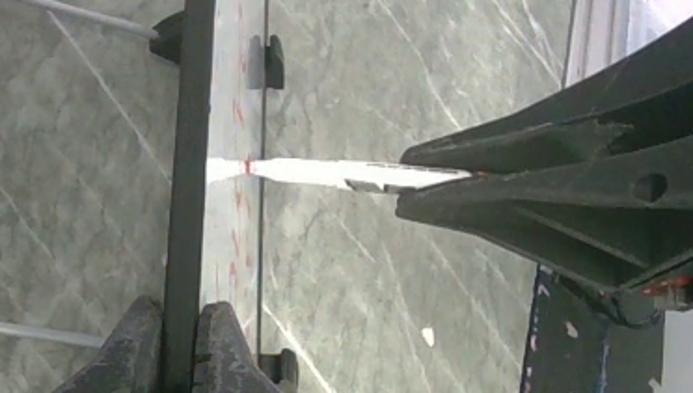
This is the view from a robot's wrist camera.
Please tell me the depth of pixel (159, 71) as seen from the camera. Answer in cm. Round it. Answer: Along the camera's viewing axis, pixel (159, 71) is 38 cm out.
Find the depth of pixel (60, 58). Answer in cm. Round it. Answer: Pixel (60, 58) lies at roughly 35 cm from the camera.
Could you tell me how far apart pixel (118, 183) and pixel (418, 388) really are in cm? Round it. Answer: Going straight from pixel (118, 183) to pixel (418, 388) covers 19 cm.
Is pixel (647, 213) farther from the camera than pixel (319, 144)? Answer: No.
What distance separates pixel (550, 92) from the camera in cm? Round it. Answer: The camera's distance to pixel (550, 92) comes out to 63 cm.
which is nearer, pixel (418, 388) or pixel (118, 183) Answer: Looking at pixel (418, 388) and pixel (118, 183), the camera sits closer to pixel (118, 183).
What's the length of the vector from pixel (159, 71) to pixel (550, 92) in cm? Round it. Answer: Pixel (550, 92) lies at a distance from pixel (159, 71) of about 35 cm.
